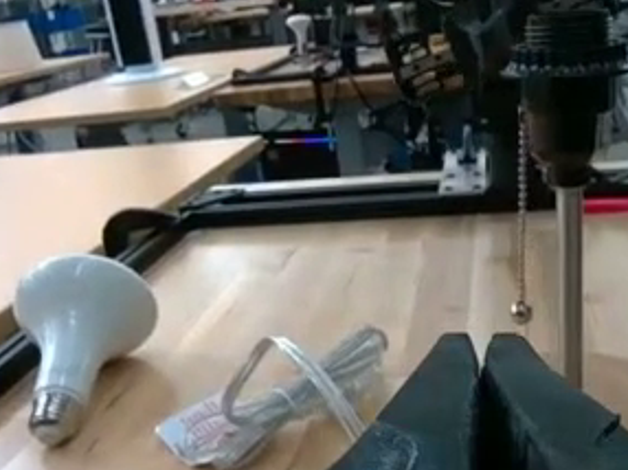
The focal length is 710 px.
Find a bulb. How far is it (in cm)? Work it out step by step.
Location: (86, 304)
Edge pixels: (13, 300), (99, 365)
Apparent span = √((99 - 13)² + (365 - 300)²) = 108 px
Real span ≈ 7.4 cm
Depth = focal length · real span / apparent span = 710 · 7.4 / 108 = 48.6 cm
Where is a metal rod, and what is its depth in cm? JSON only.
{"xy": [569, 194], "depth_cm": 30.3}
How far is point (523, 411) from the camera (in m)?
0.077
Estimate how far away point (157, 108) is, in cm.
207.8
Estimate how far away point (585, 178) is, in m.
0.298
